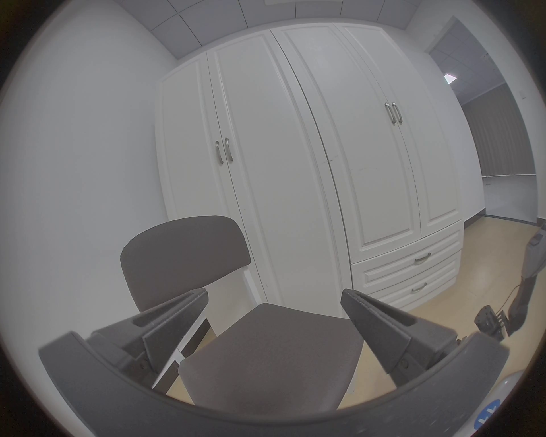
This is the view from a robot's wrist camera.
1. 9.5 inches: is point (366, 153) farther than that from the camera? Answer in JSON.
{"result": true}
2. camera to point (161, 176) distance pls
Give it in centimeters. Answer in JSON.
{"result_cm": 64.1}
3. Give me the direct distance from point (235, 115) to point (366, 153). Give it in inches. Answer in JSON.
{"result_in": 23.0}
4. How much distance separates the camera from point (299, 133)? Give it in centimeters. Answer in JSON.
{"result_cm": 53.6}
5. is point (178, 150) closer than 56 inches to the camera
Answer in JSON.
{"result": true}
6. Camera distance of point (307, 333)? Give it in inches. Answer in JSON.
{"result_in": 12.2}
